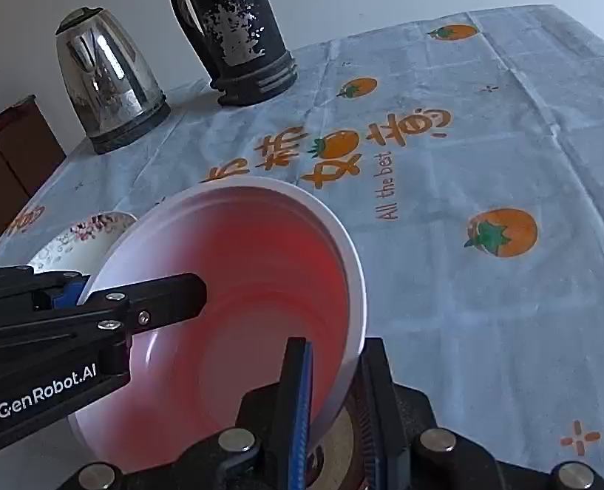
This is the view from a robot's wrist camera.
The surface at x=516, y=352 vs the surface at x=593, y=98: is the first one nearer the camera? Return a boolean.
Answer:
true
Straight-line distance, the surface at x=516, y=352 to the surface at x=593, y=98 in inches? Reply in plain English.
Answer:
The surface at x=593, y=98 lies at a distance from the surface at x=516, y=352 of about 13.1 in.
The surface at x=174, y=293 to the surface at x=199, y=380, how far in inches? Reply in plain English.
Answer:
Measured point to point, the surface at x=174, y=293 and the surface at x=199, y=380 are 1.5 in apart.
Is the surface at x=174, y=293 less than 3 in from the camera? Return a boolean.
Answer:
false
Which is nearer to us in this shot, the surface at x=426, y=424 or the surface at x=53, y=440? Reply in plain English.
Answer:
Looking at the surface at x=426, y=424 and the surface at x=53, y=440, the camera sits closer to the surface at x=426, y=424.
distance the surface at x=53, y=440 and the surface at x=426, y=424
In inches, please. Reply in plain English.
Answer:
The vector from the surface at x=53, y=440 to the surface at x=426, y=424 has a length of 12.9 in.
